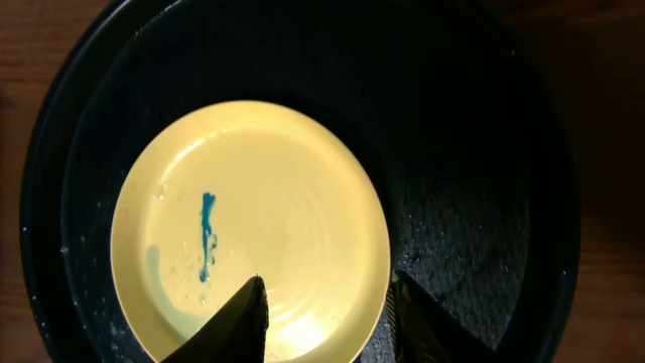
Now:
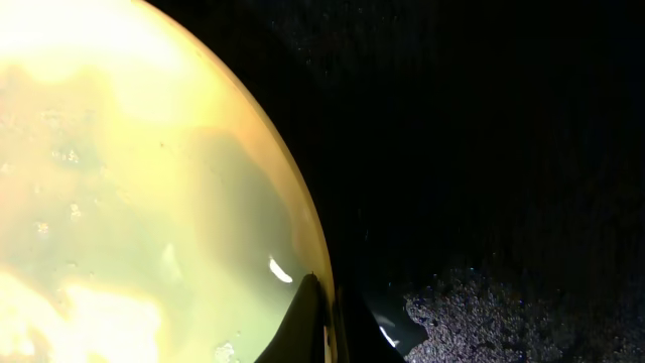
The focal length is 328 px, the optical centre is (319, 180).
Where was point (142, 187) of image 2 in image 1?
[275, 192]
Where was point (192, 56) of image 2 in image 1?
[308, 134]
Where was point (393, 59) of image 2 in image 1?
[396, 138]
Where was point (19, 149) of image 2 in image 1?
[214, 173]
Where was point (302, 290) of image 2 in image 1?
on the gripper
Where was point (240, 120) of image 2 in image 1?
[327, 162]
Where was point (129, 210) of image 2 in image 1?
[267, 204]
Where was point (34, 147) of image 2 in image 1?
[223, 172]
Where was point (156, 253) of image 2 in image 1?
[277, 226]
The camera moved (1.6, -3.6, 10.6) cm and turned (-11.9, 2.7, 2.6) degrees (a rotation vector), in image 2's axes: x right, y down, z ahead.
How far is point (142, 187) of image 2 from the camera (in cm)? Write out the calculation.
Same point in image 1: (275, 192)
Lens distortion: small
Without the rotation = (275, 192) rotated by (11.9, -2.7, -2.6) degrees = (257, 126)
Disparity in x = 257 - 142 = 115 px
Pixels from centre = 257 - 319 = -62 px
Depth = (focal length · move right - pixels from centre · move ahead) / disparity = (328 · 1.6 - (-62) · 10.6) / 115 = (524.8 - (-657.2)) / 115 = 1182 / 115 = 10.3 cm
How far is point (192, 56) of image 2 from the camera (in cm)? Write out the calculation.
Same point in image 1: (308, 134)
Lens distortion: small
Without the rotation = (308, 134) rotated by (11.9, -2.7, -2.6) degrees = (288, 62)
Disparity in x = 288 - 192 = 96 px
Pixels from centre = 288 - 319 = -31 px
Depth = (focal length · move right - pixels from centre · move ahead) / disparity = (328 · 1.6 - (-31) · 10.6) / 96 = (524.8 - (-328.6)) / 96 = 853.4 / 96 = 8.9 cm
